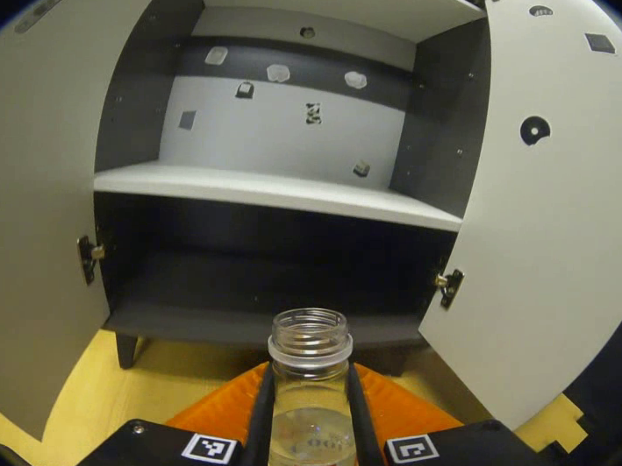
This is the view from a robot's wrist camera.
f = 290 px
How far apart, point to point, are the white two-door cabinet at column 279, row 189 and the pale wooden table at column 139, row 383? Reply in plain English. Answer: My estimate is 39.0 centimetres.
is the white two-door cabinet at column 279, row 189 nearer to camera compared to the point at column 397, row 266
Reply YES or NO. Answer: YES
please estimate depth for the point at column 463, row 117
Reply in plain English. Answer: I'd estimate 34.6 centimetres.
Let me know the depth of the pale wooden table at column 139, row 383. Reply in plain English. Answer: That's 31.4 centimetres.
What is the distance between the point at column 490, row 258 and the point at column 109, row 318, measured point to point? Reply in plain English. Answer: About 46.7 centimetres, straight-line.
